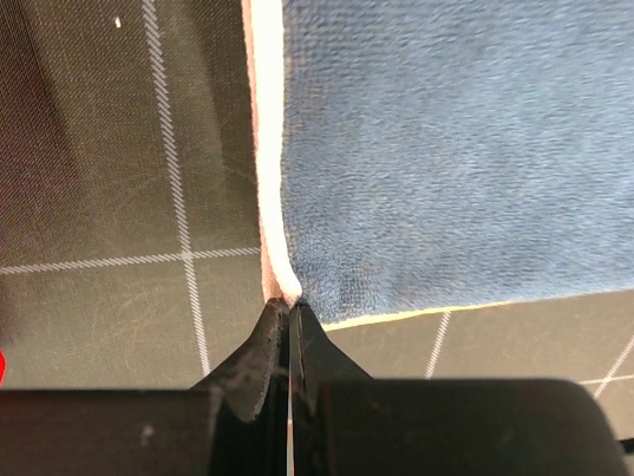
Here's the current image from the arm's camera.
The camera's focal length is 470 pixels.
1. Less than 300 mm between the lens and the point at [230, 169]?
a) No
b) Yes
b
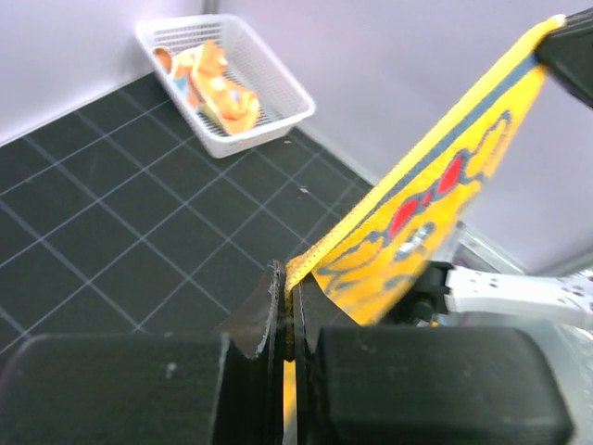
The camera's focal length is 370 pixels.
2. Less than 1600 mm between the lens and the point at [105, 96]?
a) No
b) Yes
b
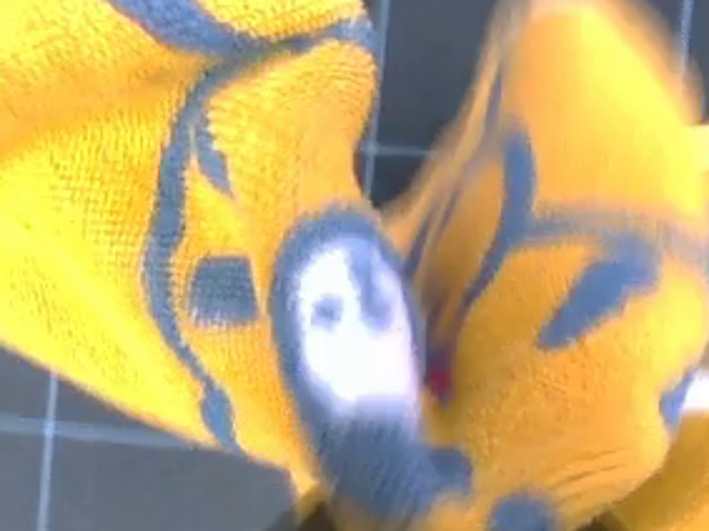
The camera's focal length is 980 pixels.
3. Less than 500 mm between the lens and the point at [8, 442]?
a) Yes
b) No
a
